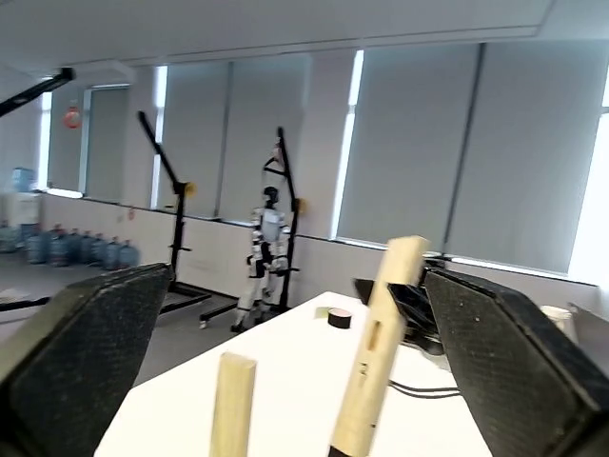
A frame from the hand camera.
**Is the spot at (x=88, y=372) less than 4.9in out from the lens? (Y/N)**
Y

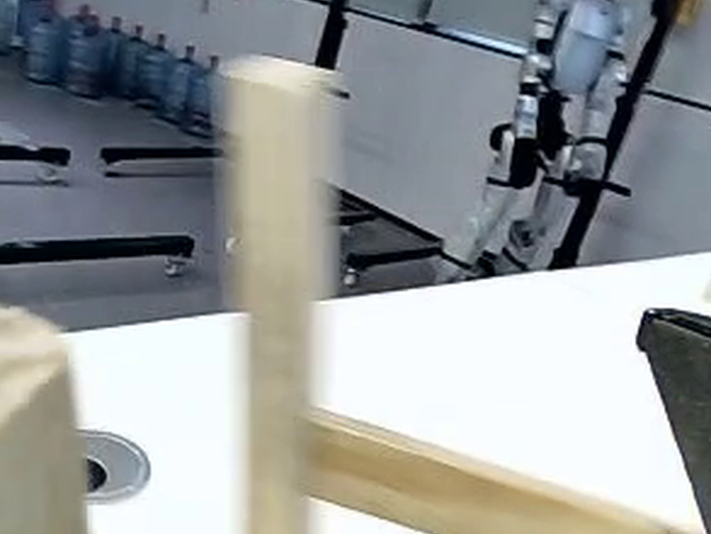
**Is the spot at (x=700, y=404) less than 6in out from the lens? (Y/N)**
Y

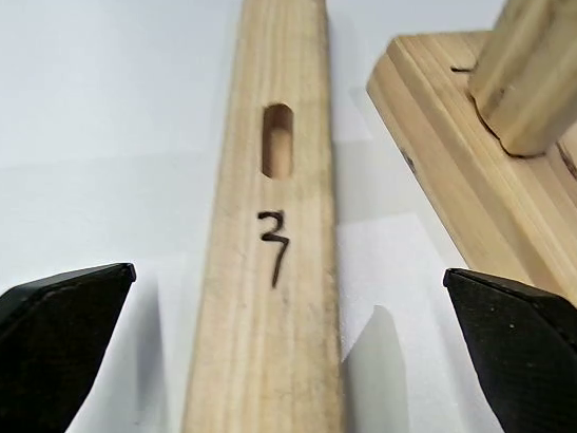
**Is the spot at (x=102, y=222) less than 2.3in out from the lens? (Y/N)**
N

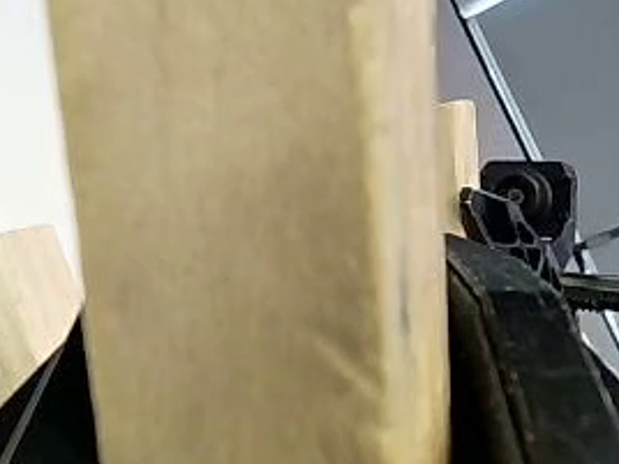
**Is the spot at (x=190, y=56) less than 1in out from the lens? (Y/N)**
N

